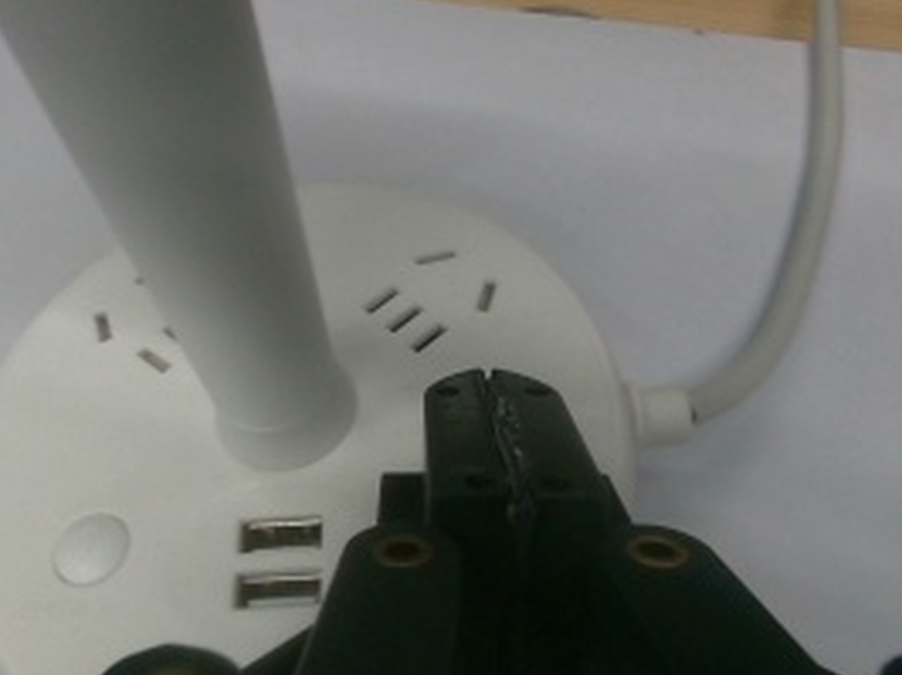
> Where along the depth axis is the round button at pixel (x=93, y=547), counting from the camera, in m? Just the number.
0.117
> How wide must the gripper open to fit around the round button at pixel (x=93, y=547), in m? Just the number.
0.012
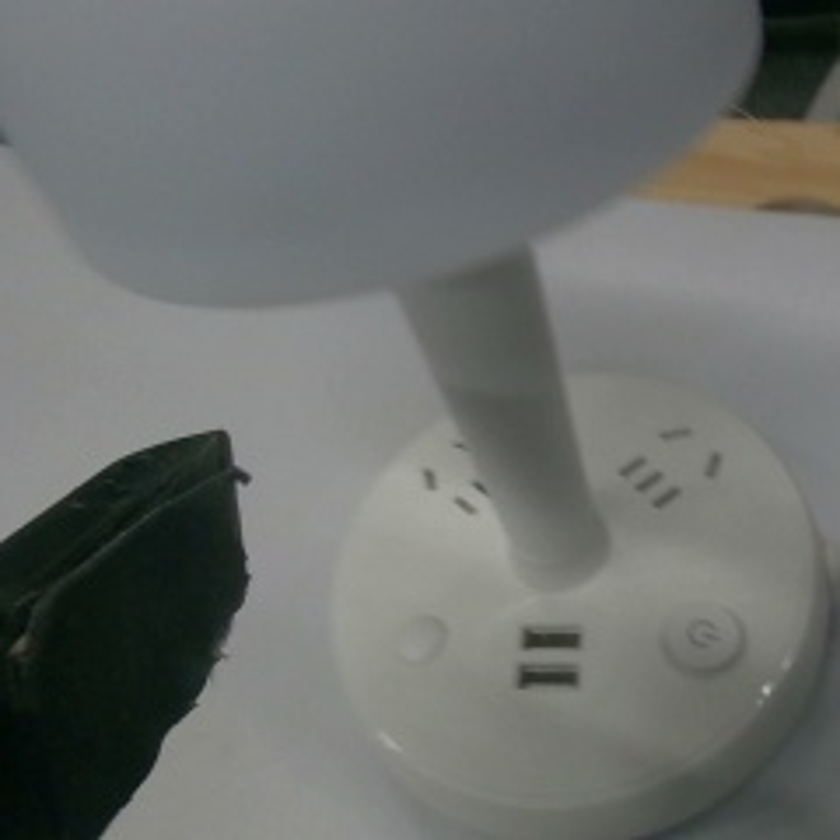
> Where along the depth axis is the rounded white shade at pixel (x=334, y=120), counting from the camera, in m? Just the number.
0.063
> How wide must the gripper open to fit around the power button at pixel (x=701, y=631), in m? Just the number.
0.016
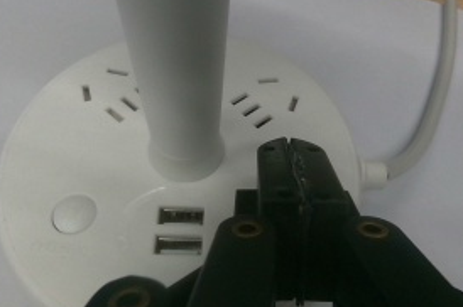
> Where along the depth axis is the tapered stem at pixel (x=169, y=53), counting from the camera, in m? Just the number.
0.074
